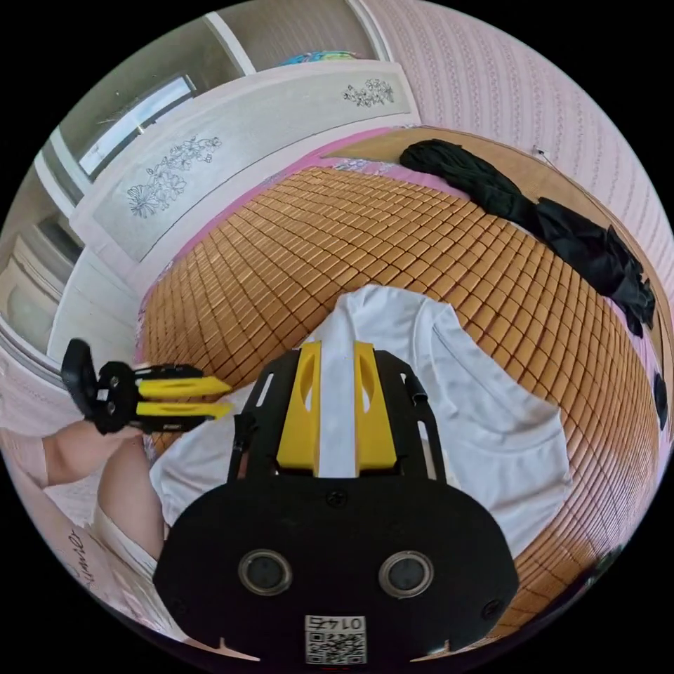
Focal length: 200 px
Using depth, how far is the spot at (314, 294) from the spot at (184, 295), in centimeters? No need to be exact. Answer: About 38 centimeters.
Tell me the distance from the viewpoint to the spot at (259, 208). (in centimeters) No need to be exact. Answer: About 49 centimeters.
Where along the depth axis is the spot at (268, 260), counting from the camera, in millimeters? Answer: About 355 millimeters.
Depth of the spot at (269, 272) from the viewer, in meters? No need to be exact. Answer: About 0.34 meters.
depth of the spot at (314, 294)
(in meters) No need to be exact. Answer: About 0.29 meters.
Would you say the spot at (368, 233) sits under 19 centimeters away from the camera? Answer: No.
